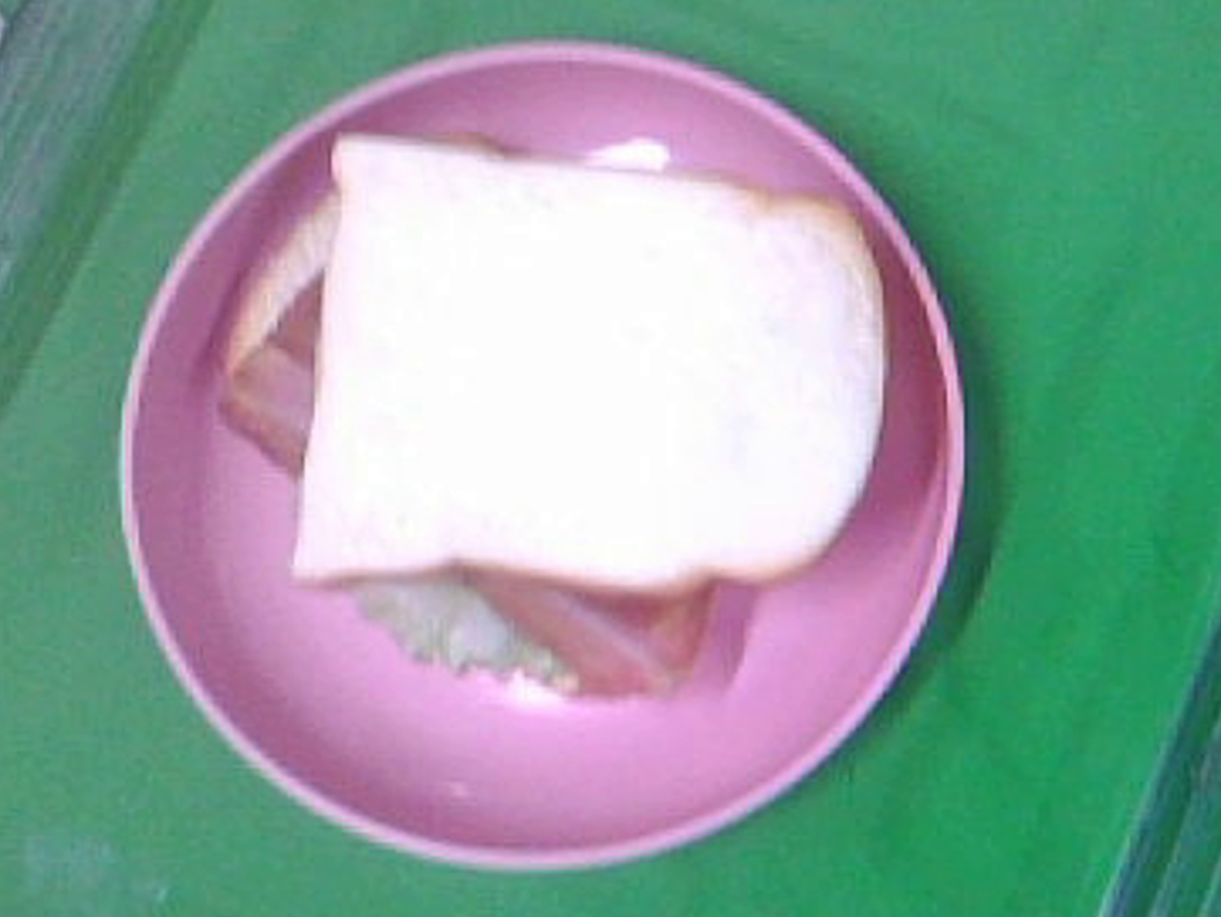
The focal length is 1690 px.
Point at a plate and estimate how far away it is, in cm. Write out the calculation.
Pixel: (444, 766)
Opposite edges: (123, 455), (962, 455)
Size in the image = 962 - 123 = 839 px
Physical size ≈ 20.4 cm
Depth = focal length · physical size / size in the image = 1690 · 20.4 / 839 = 41.1 cm
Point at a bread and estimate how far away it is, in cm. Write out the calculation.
Pixel: (603, 377)
Opposite edges: (324, 356), (879, 410)
Size in the image = √((879 - 324)² + (410 - 356)²) = 558 px
Physical size ≈ 13.0 cm
Depth = focal length · physical size / size in the image = 1690 · 13.0 / 558 = 39.4 cm
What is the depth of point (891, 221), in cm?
41.2
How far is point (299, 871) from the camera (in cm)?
43.4
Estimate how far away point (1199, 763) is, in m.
0.424
